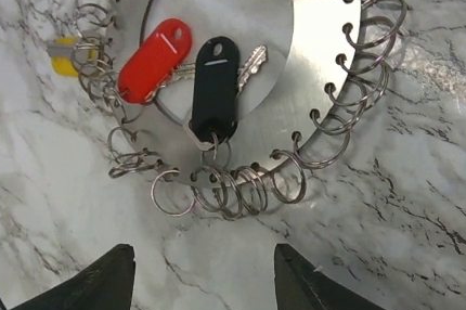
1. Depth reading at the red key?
20.6 centimetres
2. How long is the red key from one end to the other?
4.8 centimetres
